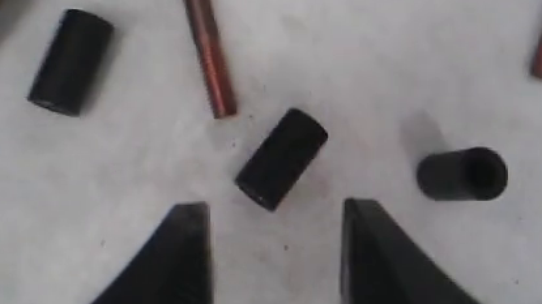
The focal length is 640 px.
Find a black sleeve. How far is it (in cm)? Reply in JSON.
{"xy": [281, 157], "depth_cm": 19.1}
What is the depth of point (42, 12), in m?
0.202
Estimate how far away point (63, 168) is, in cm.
19.6
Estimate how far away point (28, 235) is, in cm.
19.2
